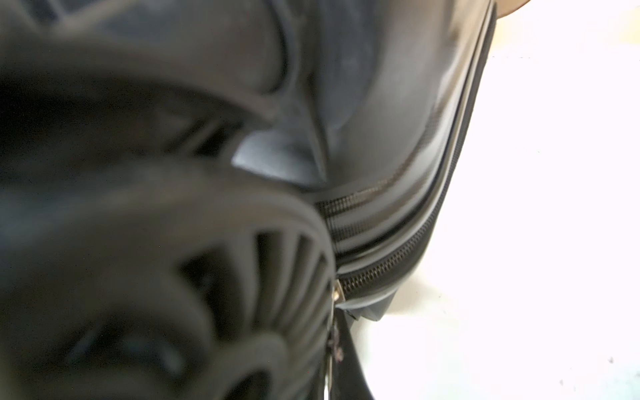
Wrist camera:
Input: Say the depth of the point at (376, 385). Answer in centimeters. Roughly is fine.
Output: roughly 15 centimeters
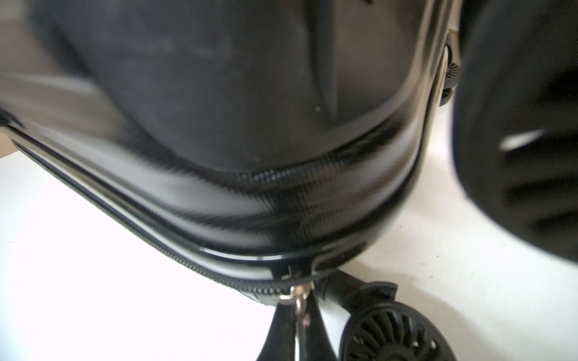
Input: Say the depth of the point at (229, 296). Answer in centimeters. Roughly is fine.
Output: roughly 16 centimeters
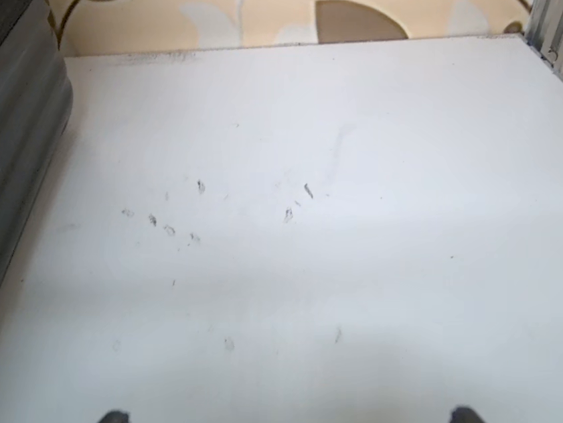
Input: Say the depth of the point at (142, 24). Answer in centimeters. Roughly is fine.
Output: roughly 45 centimeters
